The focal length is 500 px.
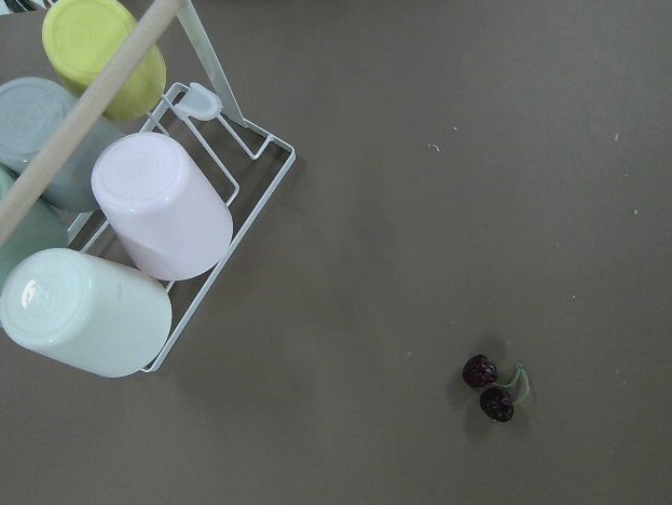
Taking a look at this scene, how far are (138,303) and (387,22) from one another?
35.2 centimetres

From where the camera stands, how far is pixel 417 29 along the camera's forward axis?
48.1 centimetres

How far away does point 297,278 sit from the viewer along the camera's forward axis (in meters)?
0.431

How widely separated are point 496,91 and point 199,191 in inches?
12.01

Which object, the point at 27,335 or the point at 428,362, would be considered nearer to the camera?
the point at 27,335

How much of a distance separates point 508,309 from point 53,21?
15.24 inches

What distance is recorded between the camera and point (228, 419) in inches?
15.99

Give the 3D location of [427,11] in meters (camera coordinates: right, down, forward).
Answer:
(0.088, -0.233, 0.486)

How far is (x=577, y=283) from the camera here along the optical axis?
428 millimetres

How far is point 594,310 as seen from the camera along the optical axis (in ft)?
1.389

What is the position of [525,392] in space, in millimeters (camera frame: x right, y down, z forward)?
(155, 114, 409)

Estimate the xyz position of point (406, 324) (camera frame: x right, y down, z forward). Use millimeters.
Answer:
(59, 60, 422)

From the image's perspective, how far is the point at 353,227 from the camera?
44.0 cm

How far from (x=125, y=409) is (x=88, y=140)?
0.724 feet

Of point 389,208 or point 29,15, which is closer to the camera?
point 389,208

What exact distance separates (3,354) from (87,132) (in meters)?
0.229

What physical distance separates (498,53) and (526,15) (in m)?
0.051

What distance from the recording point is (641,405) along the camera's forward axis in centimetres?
40.7

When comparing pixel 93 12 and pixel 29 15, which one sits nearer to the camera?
pixel 93 12

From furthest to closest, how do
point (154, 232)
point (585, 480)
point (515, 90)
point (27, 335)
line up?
point (515, 90), point (585, 480), point (154, 232), point (27, 335)

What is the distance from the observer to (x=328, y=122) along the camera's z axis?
461 mm

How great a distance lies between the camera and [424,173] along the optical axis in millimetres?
450

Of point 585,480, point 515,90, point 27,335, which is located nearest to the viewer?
point 27,335
